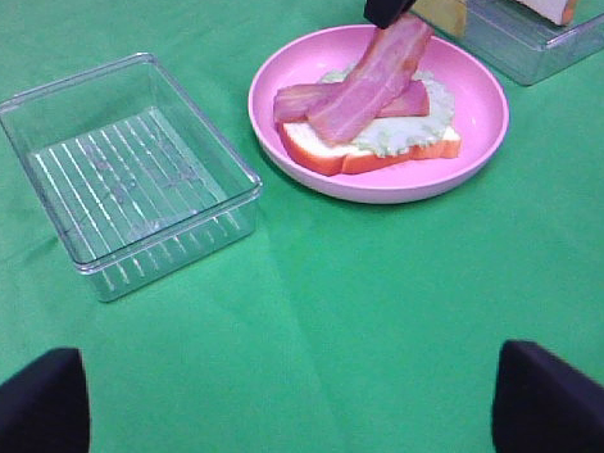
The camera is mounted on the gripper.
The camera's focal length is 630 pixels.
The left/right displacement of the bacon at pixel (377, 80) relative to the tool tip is 0.080 m to the right.
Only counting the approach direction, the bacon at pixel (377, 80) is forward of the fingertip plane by 0.426 m.
